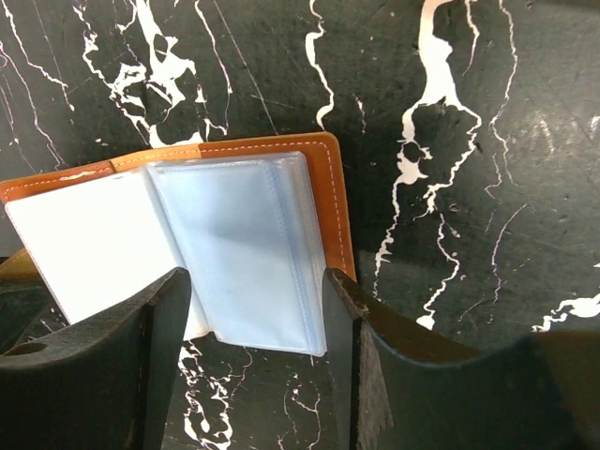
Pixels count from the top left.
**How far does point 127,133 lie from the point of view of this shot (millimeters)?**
Approximately 173 millimeters.

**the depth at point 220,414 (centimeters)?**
Approximately 26.7 centimeters.

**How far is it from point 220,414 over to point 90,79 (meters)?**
Approximately 0.217 meters.

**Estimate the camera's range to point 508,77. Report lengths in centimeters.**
Approximately 12.2 centimeters.

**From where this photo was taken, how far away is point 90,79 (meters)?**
Approximately 0.165 meters.

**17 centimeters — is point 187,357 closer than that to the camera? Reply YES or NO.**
NO.

